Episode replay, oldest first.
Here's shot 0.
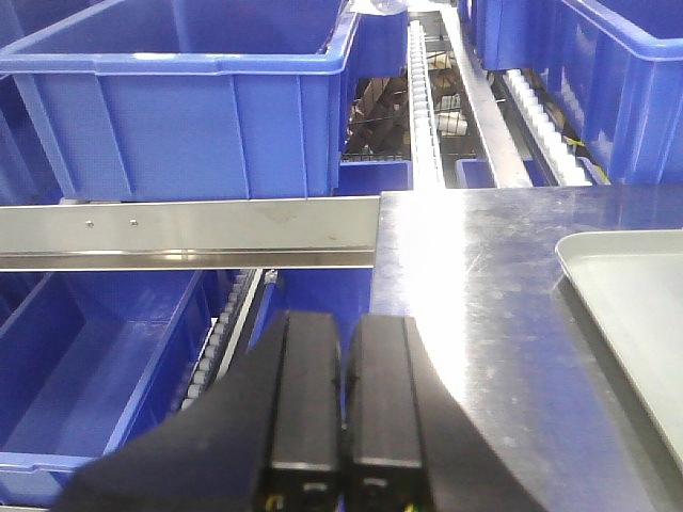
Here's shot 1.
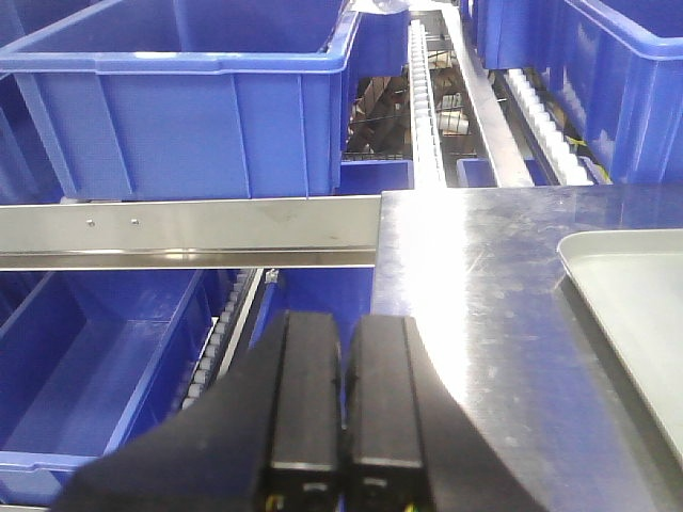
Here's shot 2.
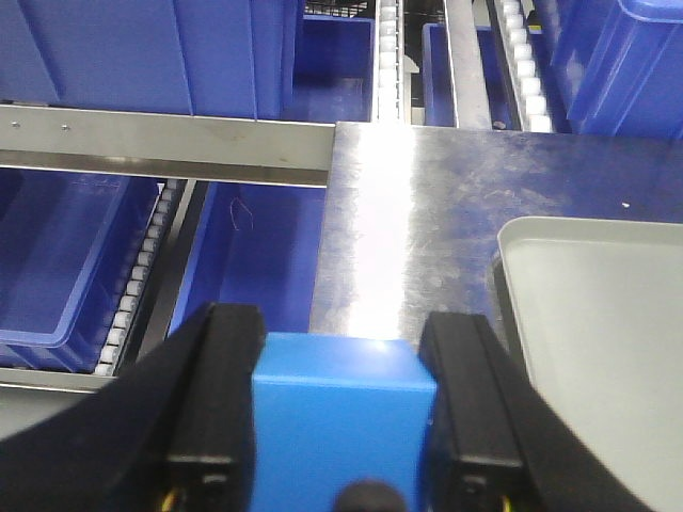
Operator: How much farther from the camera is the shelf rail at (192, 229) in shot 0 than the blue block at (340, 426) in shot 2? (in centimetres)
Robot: 53.0cm
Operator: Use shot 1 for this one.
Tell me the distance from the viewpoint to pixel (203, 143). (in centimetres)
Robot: Around 55.4cm
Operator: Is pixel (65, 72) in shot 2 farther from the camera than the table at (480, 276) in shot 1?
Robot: Yes
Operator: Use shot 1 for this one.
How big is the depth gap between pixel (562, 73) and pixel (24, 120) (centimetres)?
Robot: Around 10.4cm
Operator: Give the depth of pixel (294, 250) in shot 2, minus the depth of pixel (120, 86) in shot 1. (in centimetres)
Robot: 62.7cm
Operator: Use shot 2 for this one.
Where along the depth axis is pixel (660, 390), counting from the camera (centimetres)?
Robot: Around 32.7cm
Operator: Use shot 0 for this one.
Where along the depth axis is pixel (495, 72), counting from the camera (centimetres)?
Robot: Around 92.1cm
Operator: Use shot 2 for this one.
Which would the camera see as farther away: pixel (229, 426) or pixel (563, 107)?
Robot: Pixel (563, 107)
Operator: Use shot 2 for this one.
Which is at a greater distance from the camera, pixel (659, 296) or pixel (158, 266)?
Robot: Pixel (158, 266)
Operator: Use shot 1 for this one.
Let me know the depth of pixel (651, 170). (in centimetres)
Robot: Around 53.2cm
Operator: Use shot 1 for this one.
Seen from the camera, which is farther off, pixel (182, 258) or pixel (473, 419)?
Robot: Pixel (182, 258)
